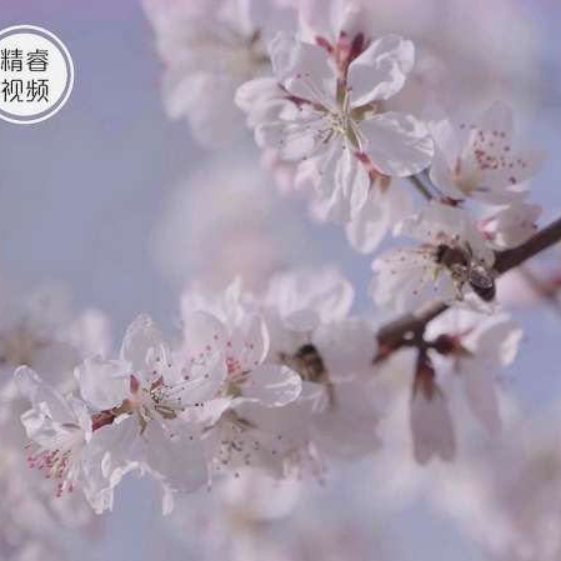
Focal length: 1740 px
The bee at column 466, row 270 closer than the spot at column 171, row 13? Yes.
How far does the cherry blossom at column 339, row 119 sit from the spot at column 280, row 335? It comes to 43 mm.
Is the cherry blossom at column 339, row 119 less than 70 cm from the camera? Yes.
